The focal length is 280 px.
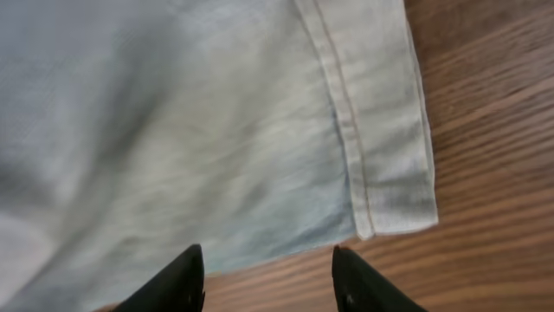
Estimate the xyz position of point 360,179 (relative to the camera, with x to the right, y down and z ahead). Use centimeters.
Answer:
(4.3, 1.2, 13.9)

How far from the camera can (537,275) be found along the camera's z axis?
0.15 m

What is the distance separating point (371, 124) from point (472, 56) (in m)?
0.04

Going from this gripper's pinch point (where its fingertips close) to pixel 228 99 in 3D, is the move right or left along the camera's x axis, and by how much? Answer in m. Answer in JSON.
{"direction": "left", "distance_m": 0.021}

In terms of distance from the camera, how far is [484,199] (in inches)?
5.18

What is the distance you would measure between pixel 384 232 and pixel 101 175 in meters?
0.17

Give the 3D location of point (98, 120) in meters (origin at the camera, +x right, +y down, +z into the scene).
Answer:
(-0.094, -0.018, 0.149)

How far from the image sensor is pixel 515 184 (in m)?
0.12

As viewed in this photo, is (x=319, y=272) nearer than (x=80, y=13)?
No

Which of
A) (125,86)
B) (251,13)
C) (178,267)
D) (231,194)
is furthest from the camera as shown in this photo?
(231,194)

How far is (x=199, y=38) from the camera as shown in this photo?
0.395ft

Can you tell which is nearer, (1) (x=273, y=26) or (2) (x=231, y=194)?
(1) (x=273, y=26)

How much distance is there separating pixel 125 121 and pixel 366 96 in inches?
4.77

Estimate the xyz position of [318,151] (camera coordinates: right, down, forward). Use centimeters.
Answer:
(2.1, -0.2, 13.6)

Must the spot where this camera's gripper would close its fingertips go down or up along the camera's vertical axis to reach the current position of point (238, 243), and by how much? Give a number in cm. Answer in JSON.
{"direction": "down", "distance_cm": 2.2}

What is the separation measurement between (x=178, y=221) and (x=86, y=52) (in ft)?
0.34

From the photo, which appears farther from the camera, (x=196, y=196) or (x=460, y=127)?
(x=196, y=196)

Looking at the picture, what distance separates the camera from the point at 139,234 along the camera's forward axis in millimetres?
189

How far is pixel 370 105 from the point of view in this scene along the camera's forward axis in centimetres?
12.0

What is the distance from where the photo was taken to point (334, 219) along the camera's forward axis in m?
0.16

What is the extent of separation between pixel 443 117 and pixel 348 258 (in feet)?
0.26

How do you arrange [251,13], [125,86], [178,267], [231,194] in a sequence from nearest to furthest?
1. [178,267]
2. [251,13]
3. [125,86]
4. [231,194]

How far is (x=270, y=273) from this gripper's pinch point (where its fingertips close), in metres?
0.10

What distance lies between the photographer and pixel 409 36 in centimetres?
10.5

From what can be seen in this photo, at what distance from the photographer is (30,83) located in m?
0.15

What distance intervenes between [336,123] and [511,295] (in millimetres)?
142

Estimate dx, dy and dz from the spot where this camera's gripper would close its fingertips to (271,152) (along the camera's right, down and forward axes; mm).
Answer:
(-1, -36, 47)
